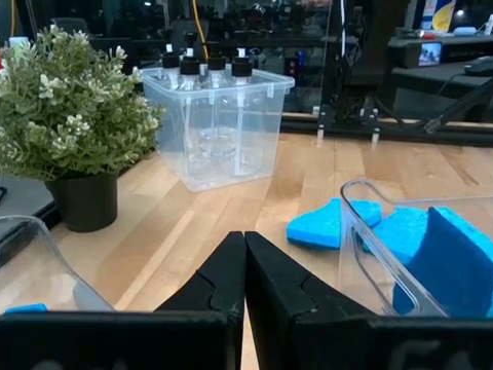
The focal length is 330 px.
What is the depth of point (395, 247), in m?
0.34
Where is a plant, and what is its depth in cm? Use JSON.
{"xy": [63, 108], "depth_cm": 31.0}
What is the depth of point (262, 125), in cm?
48.9
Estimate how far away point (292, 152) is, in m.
0.64
